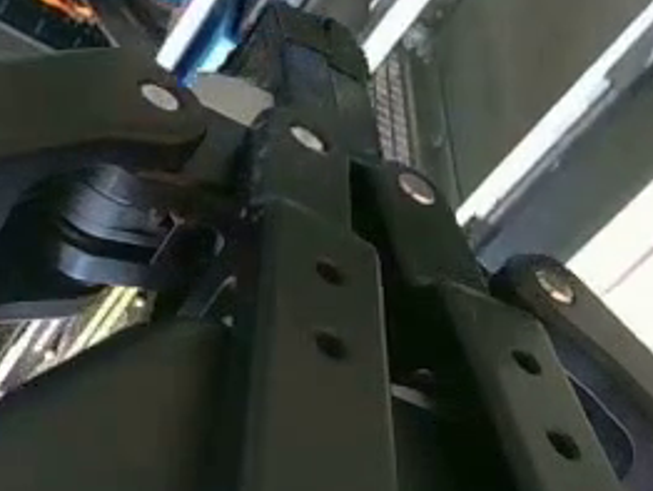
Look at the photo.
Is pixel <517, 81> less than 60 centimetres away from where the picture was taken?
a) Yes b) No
a
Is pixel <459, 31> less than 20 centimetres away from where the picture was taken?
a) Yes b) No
b
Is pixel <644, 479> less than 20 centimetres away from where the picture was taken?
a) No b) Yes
b
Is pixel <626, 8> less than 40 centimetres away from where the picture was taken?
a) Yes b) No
a
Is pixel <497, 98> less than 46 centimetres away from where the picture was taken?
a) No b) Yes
b
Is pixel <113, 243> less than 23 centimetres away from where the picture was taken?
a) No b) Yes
b
